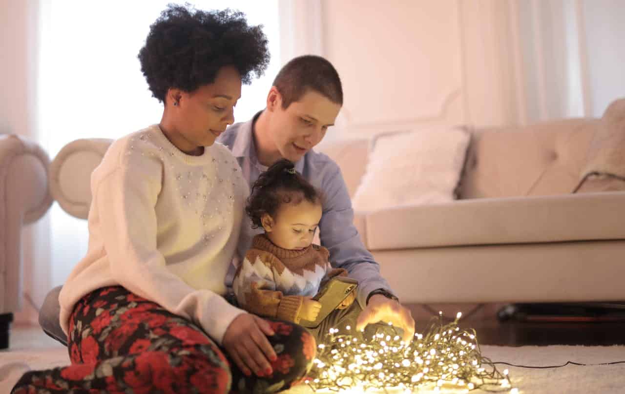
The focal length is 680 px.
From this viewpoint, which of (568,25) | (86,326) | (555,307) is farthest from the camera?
(568,25)

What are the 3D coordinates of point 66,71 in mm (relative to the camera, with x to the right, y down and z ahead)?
(-1435, -731, 3943)

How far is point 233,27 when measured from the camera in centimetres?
132

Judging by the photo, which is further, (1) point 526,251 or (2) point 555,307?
(2) point 555,307

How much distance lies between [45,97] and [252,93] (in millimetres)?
1191

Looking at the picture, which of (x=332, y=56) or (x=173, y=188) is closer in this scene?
(x=173, y=188)

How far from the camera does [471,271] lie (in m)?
2.20

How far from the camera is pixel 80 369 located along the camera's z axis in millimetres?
1003

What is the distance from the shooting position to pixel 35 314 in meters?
3.70

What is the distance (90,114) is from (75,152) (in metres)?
1.65

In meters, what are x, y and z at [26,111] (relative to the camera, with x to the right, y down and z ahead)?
(-1.62, -0.49, 3.83)

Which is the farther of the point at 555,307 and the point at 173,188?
the point at 555,307

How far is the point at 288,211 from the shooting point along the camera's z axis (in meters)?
1.37

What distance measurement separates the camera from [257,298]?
129cm

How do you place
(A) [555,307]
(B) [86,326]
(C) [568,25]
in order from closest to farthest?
(B) [86,326]
(A) [555,307]
(C) [568,25]

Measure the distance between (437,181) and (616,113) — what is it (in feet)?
2.36

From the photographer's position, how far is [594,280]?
81.3 inches

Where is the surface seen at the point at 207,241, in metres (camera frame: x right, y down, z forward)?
(-0.20, 0.09, 1.28)

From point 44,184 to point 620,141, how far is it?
210cm

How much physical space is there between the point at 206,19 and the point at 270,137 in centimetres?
44

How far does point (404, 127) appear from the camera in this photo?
12.3 feet

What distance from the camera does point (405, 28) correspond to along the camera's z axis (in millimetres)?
3750

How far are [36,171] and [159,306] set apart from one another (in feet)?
5.09
